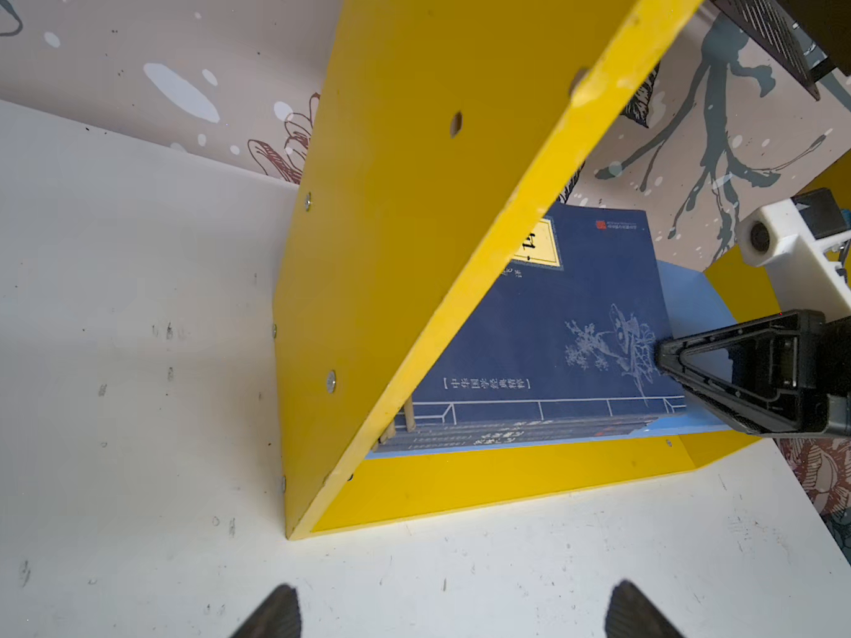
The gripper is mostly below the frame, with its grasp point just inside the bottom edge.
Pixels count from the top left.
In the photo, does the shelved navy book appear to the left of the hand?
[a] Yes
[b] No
b
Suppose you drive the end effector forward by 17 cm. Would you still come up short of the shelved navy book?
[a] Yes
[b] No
b
